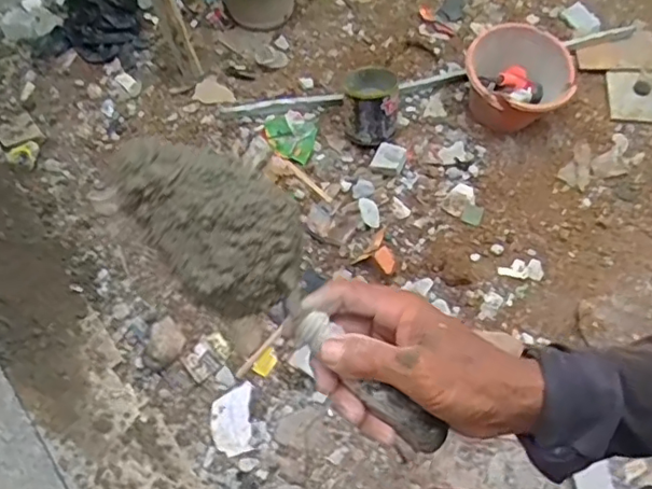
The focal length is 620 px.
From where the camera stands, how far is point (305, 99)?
1.84 meters

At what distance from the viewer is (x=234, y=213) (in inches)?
16.62

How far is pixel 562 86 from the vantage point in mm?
1837

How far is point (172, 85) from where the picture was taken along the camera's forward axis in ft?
6.17

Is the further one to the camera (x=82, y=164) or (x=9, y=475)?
(x=82, y=164)

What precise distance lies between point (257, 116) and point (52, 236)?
660 mm

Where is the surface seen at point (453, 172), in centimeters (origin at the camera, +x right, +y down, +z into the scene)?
(35.7, -20.1, 172.7)

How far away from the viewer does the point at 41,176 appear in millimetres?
1792

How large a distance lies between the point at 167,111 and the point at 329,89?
1.627ft

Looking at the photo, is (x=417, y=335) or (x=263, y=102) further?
(x=263, y=102)

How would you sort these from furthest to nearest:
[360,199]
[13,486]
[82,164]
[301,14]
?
[301,14], [82,164], [360,199], [13,486]

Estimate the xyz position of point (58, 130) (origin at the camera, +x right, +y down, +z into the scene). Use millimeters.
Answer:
(-813, -346, 1874)

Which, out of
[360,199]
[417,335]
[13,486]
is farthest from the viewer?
[360,199]

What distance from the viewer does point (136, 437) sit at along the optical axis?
1.43 metres

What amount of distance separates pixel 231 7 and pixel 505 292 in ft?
4.14

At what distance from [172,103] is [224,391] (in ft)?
2.97

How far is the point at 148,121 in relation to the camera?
1870mm

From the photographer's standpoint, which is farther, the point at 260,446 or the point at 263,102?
the point at 263,102

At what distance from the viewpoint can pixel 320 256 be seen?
1.61 m

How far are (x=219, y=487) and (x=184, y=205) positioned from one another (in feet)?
3.68

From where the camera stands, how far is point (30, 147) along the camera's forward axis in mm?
1824

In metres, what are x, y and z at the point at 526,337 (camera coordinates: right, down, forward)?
(0.491, 0.228, 1.507)

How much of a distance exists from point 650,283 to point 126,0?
1795 millimetres
